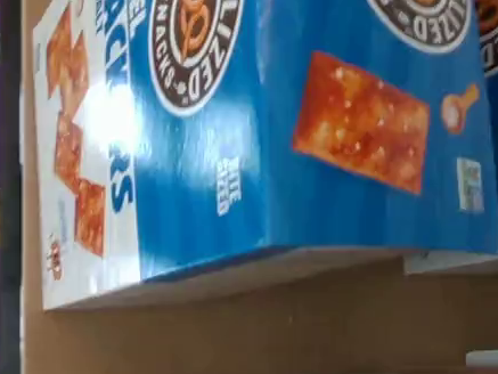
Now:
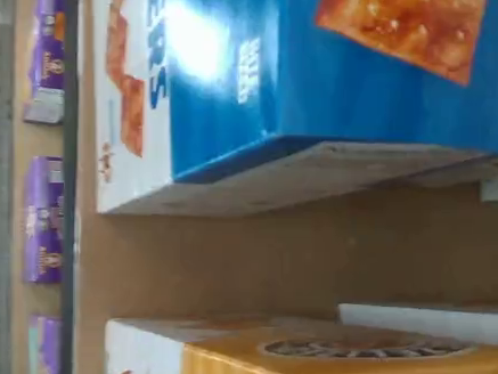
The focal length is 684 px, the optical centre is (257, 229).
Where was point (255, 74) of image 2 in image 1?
[237, 189]
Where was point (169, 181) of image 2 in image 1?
[138, 281]
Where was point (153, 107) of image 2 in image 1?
[116, 211]
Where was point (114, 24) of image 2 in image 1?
[65, 130]
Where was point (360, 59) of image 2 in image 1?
[332, 177]
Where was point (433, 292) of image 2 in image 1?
[369, 365]
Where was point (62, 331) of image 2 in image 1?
out of view
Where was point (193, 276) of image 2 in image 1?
[141, 366]
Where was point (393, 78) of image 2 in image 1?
[360, 191]
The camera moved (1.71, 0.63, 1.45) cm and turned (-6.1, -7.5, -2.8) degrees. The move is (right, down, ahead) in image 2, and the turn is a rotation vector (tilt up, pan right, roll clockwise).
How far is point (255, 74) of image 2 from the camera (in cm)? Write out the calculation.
Match in image 1: (237, 189)
Lens distortion: small
Corrected for the turn = (237, 189) rotated by (6.1, 7.5, 2.8) degrees = (331, 116)
Shift in x = 331 - 255 = 76 px
Pixels from centre = 331 - 257 = 74 px
Depth = (focal length × move right - pixels from centre × move ahead) / shift = (684 × 1.71 - 74 × 1.45) / 76 = (1169.64 - 107.3) / 76 = 1062.34 / 76 = 14.0 cm
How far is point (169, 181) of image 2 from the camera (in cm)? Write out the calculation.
Match in image 1: (138, 281)
Lens distortion: small
Corrected for the turn = (138, 281) rotated by (6.1, 7.5, 2.8) degrees = (228, 204)
Shift in x = 228 - 169 = 59 px
Pixels from centre = 228 - 257 = -29 px
Depth = (focal length × move right - pixels from centre × move ahead) / shift = (684 × 1.71 - (-29) × 1.45) / 59 = (1169.64 - (-42.05)) / 59 = 1211.69 / 59 = 20.5 cm
